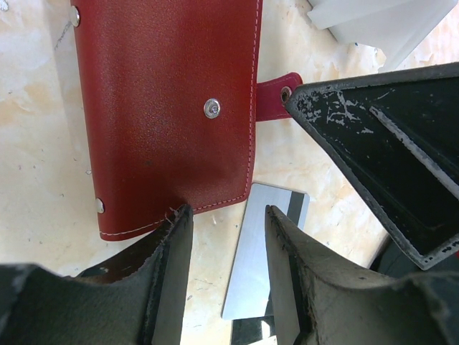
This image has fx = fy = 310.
**Which side of the frame should the red cover at (166, 52) be slid toward to align with the gripper?
a) left
b) right**
b)

**Relative to the shiny metal snap at (211, 107), where is the red cover at (166, 52) along the camera's left/right, up/down and forward/back axes?**
17 millimetres left, 18 millimetres up, 18 millimetres back

